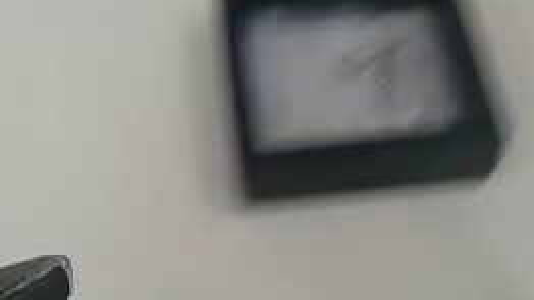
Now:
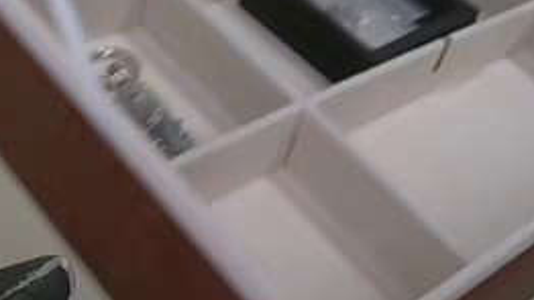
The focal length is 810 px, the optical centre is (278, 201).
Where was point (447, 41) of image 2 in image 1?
out of view
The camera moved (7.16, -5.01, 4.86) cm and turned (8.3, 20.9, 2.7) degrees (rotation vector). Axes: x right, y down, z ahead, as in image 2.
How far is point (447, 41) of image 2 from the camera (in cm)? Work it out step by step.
In image 1: out of view, so can't triangulate
Estimated depth ≈ 29.5 cm
